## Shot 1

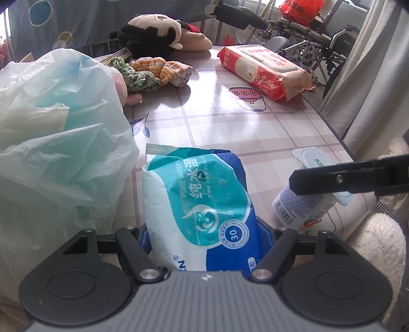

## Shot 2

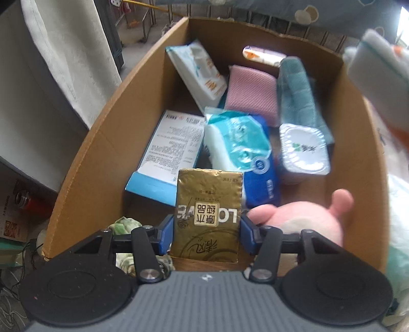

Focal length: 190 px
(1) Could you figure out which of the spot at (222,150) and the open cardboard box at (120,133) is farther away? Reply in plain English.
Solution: The spot at (222,150) is deeper.
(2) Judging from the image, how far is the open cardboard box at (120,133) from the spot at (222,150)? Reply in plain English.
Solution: roughly 0.113 meters
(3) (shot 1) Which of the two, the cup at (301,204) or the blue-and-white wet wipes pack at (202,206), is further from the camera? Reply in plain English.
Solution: Looks like the cup.
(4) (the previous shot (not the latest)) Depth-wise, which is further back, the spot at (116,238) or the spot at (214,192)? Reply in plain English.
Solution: The more distant is the spot at (214,192).
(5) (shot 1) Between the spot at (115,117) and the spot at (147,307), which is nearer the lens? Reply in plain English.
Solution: The spot at (147,307).
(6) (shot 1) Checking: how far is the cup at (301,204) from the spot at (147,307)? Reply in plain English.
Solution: The distance is about 0.134 meters.
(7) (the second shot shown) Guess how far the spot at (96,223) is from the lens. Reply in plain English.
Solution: Close to 0.169 meters.
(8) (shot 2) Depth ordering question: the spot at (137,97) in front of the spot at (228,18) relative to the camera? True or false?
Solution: true
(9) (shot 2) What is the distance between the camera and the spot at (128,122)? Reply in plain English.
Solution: The spot at (128,122) sits about 0.190 meters away.
